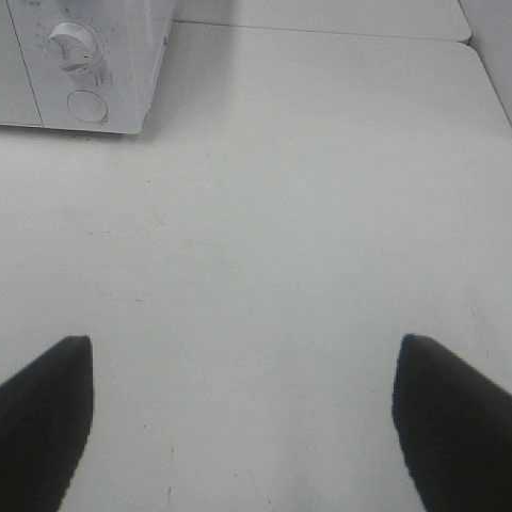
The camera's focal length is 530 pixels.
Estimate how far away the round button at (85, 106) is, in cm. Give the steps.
Real size ~ 3.4 cm
Opposite edges: (68, 106), (106, 106)
Size in the image = 106 - 68 = 38 px
Distance = focal length * real size / size in the image = 530 * 3.4 / 38 = 47.4 cm
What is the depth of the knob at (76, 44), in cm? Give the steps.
Real size ~ 3.5 cm
Opposite edges: (55, 56), (93, 35)
Size in the image = sqrt((93 - 55)**2 + (56 - 35)**2) = 43 px
Distance = focal length * real size / size in the image = 530 * 3.5 / 43 = 43.1 cm
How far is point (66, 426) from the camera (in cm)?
10.2
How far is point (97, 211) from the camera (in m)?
0.470
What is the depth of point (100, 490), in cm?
32.7
